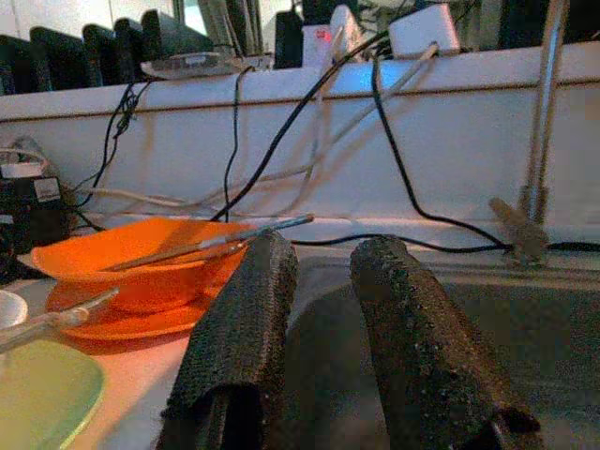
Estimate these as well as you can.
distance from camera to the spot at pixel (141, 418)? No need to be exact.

0.22 m

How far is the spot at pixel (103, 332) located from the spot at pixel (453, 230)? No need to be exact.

0.39 m

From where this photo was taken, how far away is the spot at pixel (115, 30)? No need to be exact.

0.60 m

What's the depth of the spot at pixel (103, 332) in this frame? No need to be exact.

0.30 m

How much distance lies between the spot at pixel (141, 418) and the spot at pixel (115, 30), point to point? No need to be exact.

0.60 m

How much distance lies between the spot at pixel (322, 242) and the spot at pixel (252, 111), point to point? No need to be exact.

0.20 m

